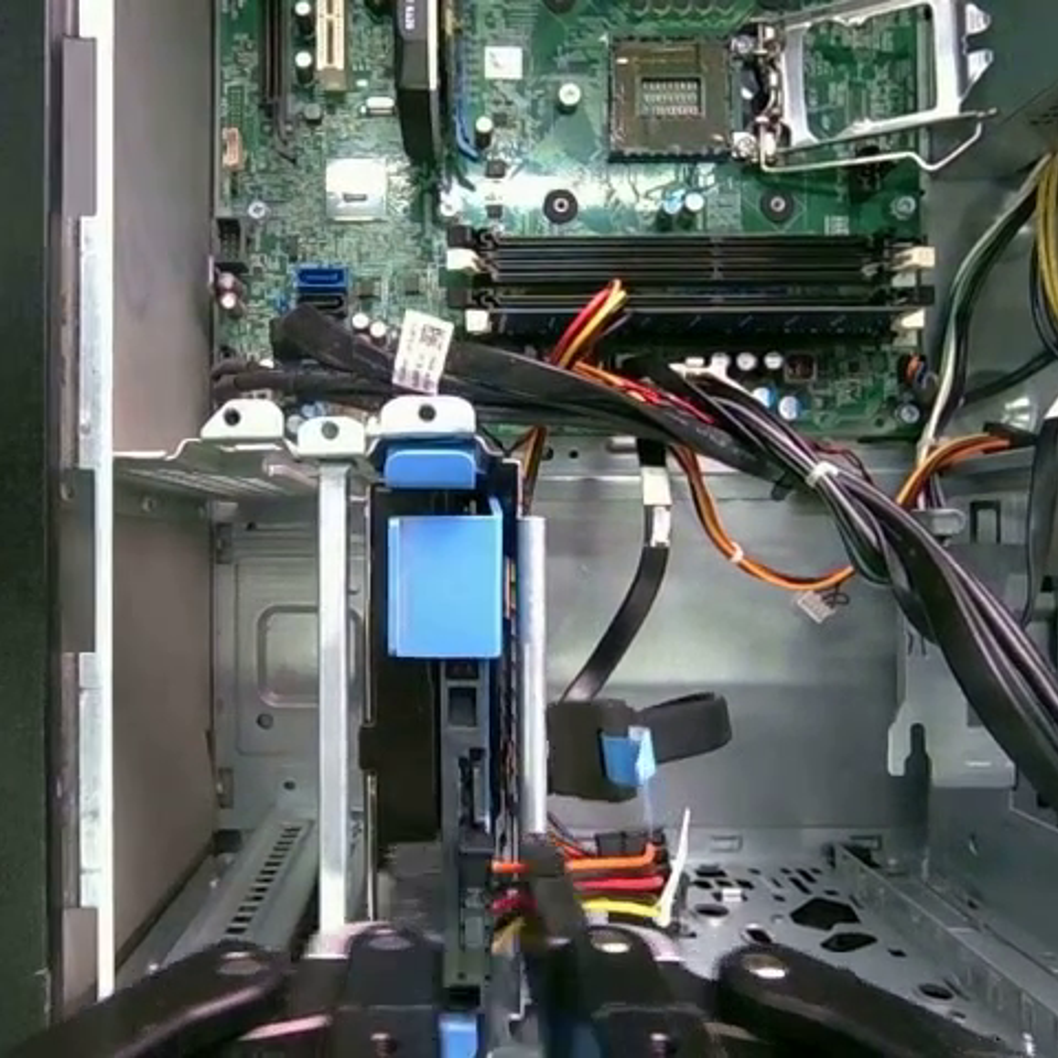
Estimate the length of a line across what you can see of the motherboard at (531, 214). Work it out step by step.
True span: about 24.3 cm
Edges: (218, 209), (921, 221)
Span in the image = sqrt((921 - 218)^2 + (221 - 209)^2) = 703 px
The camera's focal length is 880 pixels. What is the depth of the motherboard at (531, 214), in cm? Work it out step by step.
Depth = focal length * true span / span in the image = 880 * 24.3 / 703 = 30.4 cm
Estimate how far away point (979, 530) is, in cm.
26.1
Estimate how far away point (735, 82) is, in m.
0.299
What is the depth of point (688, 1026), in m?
0.091
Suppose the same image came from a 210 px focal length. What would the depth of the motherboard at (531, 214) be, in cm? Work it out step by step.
Depth = focal length * true span / span in the image = 210 * 24.3 / 703 = 7.3 cm
